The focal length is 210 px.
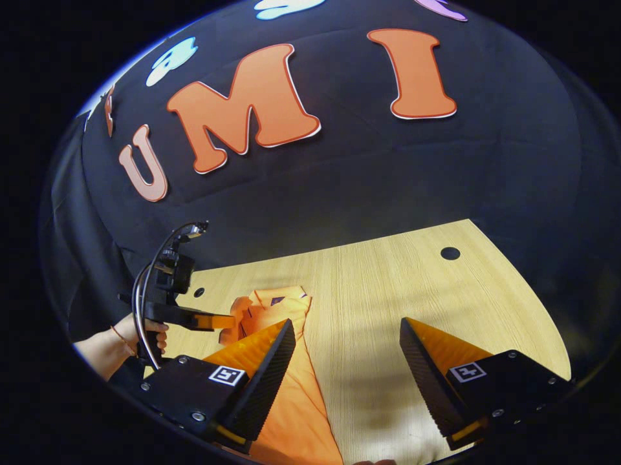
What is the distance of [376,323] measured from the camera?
0.359 metres

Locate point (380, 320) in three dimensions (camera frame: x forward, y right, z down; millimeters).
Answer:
(363, 135, 200)

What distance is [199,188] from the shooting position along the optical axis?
21.32 inches

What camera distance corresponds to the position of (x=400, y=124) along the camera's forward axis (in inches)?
14.28

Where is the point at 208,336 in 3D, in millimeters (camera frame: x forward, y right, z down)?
(463, -299, 320)

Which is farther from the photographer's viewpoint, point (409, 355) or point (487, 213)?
point (487, 213)

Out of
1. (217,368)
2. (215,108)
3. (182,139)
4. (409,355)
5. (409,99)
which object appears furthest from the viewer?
(182,139)

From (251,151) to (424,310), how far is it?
0.557 m

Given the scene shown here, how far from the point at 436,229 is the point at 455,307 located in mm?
311

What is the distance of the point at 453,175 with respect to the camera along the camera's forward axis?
0.426 meters

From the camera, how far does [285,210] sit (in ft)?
1.885

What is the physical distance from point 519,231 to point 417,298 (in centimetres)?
47.9

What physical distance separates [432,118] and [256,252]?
0.688 m

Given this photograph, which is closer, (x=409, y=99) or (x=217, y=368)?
(x=217, y=368)

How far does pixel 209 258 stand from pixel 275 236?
12.94 inches

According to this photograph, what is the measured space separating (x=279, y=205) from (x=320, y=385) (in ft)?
1.623

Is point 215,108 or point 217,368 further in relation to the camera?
point 215,108

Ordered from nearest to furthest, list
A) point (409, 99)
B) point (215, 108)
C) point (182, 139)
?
1. point (409, 99)
2. point (215, 108)
3. point (182, 139)

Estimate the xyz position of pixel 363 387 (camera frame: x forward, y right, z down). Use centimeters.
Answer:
(24.5, 7.5, 29.5)

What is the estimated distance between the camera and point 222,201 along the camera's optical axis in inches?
22.35

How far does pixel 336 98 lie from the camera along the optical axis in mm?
344

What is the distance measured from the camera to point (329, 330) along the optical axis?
1.271 ft

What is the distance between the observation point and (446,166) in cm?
41.3
